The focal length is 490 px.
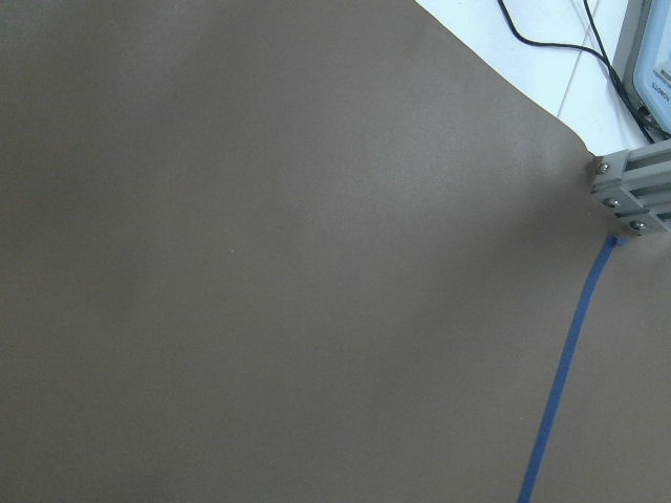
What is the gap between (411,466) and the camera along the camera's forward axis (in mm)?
277

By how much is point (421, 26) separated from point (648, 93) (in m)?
0.37

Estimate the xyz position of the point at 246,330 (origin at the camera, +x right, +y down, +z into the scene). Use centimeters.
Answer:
(-4.4, 3.9, 24.4)

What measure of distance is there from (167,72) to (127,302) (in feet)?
0.37

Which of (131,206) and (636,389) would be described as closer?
(131,206)

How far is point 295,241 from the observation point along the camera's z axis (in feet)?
0.85

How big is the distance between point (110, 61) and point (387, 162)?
0.15 m

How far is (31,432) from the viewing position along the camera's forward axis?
202mm

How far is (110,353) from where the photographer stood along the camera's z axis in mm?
217

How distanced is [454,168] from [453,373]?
0.418 ft

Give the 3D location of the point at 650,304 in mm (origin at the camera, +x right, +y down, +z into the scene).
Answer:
(245, 40, 377)

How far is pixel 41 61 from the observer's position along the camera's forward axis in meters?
0.21

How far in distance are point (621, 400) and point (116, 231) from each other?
1.167 ft

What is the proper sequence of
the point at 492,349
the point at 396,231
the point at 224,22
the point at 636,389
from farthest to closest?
the point at 636,389, the point at 492,349, the point at 396,231, the point at 224,22

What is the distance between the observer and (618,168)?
1.119 ft

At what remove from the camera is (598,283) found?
1.161 feet

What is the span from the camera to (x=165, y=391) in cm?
22.6

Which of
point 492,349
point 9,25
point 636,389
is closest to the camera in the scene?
point 9,25

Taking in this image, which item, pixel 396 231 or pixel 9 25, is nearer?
pixel 9 25

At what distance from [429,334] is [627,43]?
1.627 feet

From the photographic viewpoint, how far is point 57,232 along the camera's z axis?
0.698 ft

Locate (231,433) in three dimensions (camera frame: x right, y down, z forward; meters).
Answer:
(-0.051, 0.087, 0.237)

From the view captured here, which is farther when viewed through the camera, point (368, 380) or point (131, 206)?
point (368, 380)
